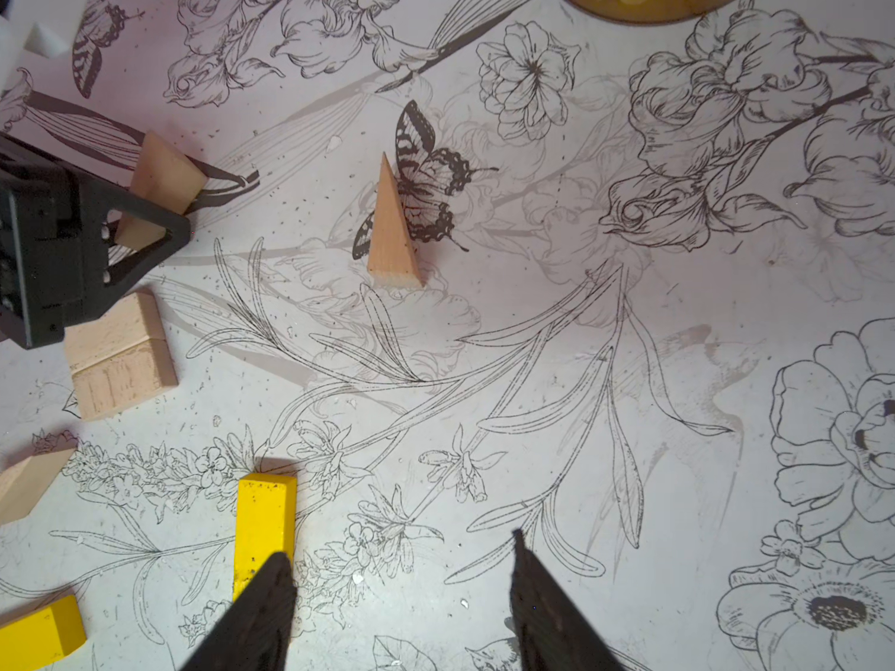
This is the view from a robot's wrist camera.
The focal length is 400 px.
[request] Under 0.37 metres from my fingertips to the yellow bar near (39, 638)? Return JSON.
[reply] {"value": true}
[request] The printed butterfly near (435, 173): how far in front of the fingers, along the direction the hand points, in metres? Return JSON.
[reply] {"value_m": 0.19}
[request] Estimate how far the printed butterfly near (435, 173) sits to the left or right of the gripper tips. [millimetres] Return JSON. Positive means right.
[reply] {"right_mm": 17}
